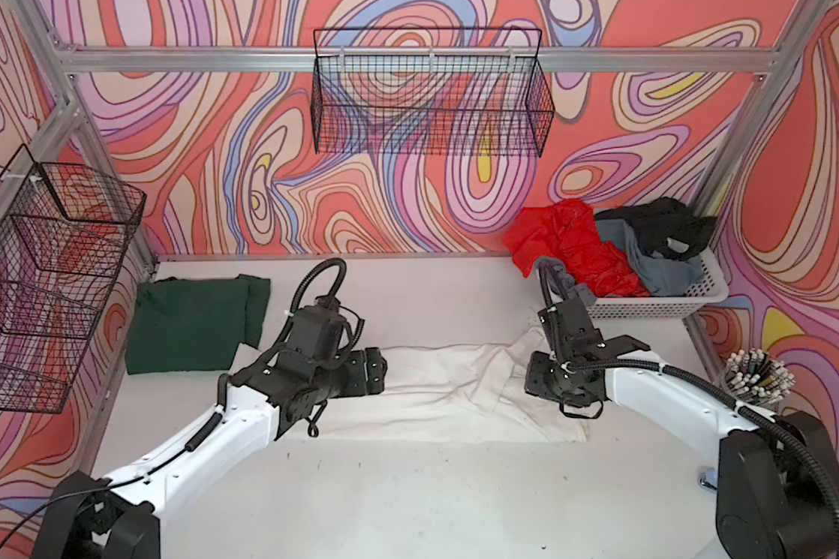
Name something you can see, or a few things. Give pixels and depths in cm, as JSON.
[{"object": "folded green t-shirt", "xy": [168, 331], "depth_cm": 108.7}, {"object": "red t-shirt", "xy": [567, 233], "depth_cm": 118.0}, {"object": "white plastic laundry basket", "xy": [630, 284], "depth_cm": 109.4}, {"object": "cup of pens", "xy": [756, 377], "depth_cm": 81.7}, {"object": "black t-shirt", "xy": [669, 229], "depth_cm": 113.6}, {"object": "grey t-shirt", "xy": [660, 275], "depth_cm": 107.6}]
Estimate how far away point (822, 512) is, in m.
0.474
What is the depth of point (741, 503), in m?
0.475
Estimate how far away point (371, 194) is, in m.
1.177
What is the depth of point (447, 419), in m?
0.966
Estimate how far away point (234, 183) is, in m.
1.141
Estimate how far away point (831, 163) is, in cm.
83.7
